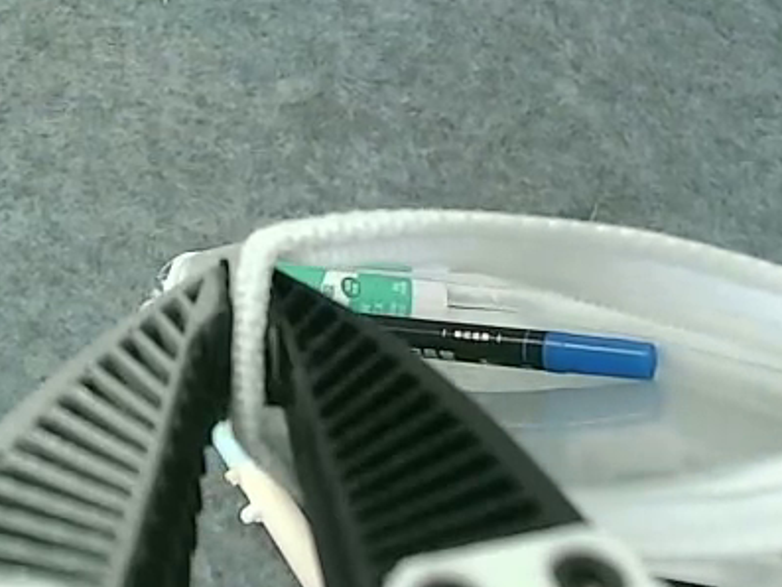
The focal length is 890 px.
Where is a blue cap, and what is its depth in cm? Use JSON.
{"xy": [572, 353], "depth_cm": 16.3}
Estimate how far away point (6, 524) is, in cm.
8.3
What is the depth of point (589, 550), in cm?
7.8
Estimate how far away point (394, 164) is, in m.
0.364
